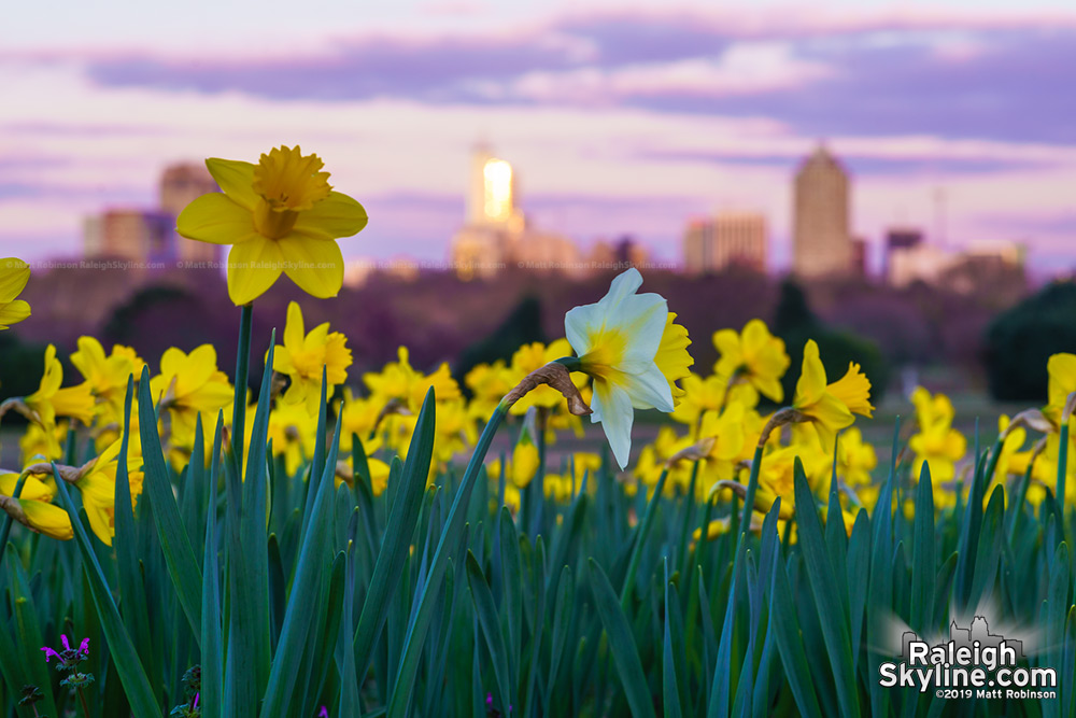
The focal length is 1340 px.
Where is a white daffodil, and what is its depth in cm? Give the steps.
Location: (622, 356)
Endpoints: (620, 275), (626, 464)
Span in the image = sqrt((626 - 620)^2 + (464 - 275)^2) = 189 px
Actual span ≈ 9.0 cm
Distance from the camera = focal length * actual span / span in the image = 1340 * 9.0 / 189 = 63.8 cm
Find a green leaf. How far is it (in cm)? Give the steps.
Location: (129, 552)
Endpoints: (127, 378), (146, 673)
Span in the image = sqrt((146 - 127)^2 + (673 - 378)^2) = 296 px
Actual span ≈ 16.7 cm
Distance from the camera = focal length * actual span / span in the image = 1340 * 16.7 / 296 = 75.6 cm
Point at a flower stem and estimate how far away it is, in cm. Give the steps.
Location: (241, 381)
Endpoints: (237, 461), (246, 304)
Span in the image = sqrt((246 - 237)^2 + (461 - 304)^2) = 157 px
Actual span ≈ 7.5 cm
Distance from the camera = focal length * actual span / span in the image = 1340 * 7.5 / 157 = 64.0 cm
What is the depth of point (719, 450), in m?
0.919
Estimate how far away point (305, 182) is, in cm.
61.3
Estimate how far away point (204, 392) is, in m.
0.892
